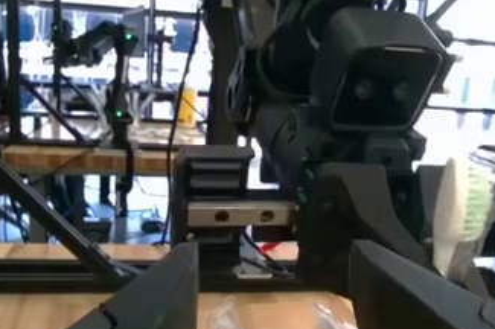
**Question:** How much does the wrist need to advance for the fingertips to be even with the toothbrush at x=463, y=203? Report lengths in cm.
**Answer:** 5.2 cm.

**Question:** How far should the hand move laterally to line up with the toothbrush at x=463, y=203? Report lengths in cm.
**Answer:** Right by 6.3 cm.

